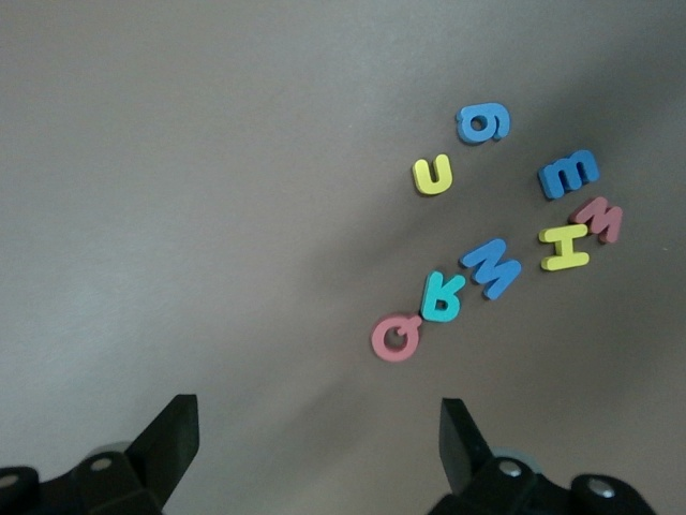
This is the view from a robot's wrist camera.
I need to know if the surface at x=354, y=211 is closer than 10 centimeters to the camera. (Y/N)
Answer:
N
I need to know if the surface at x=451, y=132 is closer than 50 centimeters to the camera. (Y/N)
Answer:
Y
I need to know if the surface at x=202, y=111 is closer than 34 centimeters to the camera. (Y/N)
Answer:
Y
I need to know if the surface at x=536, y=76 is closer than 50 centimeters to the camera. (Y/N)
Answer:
Y
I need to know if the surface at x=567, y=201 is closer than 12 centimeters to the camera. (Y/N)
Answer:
N
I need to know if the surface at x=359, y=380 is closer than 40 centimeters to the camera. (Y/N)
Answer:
Y
